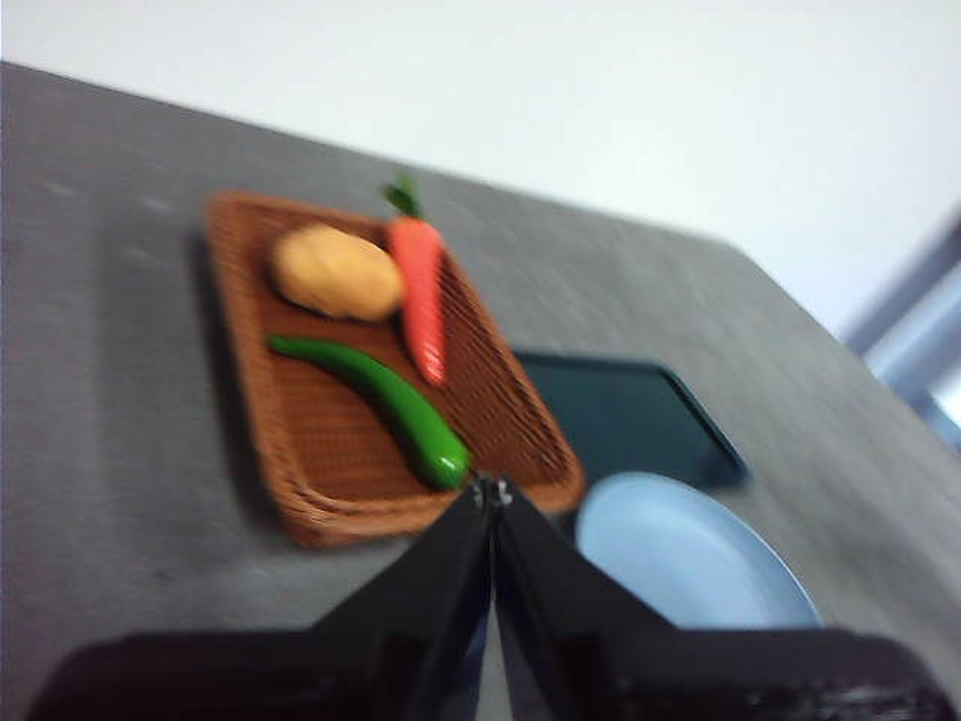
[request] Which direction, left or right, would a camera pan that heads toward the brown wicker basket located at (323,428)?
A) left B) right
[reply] A
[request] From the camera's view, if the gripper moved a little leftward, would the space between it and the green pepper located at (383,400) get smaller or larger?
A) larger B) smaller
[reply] B
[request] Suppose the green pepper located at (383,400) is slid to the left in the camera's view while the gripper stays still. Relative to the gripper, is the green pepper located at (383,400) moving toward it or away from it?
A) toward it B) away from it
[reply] B
